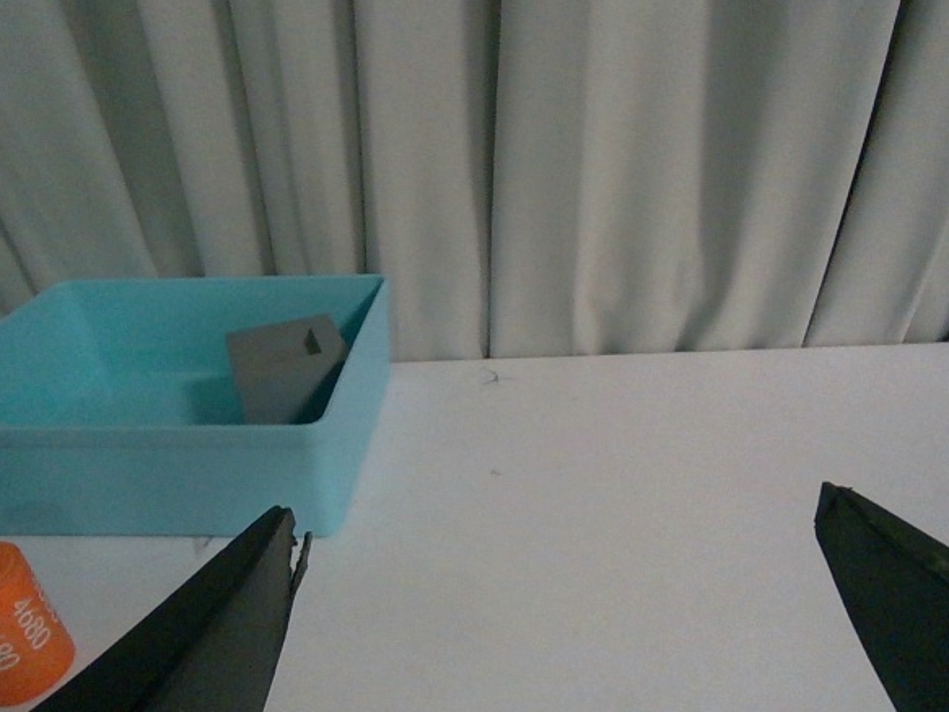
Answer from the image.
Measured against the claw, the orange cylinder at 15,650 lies left.
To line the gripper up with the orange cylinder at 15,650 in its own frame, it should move 251 millimetres to the left and 228 millimetres down.
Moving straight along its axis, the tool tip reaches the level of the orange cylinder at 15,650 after 140 millimetres.
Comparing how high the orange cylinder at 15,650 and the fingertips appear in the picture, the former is lower.
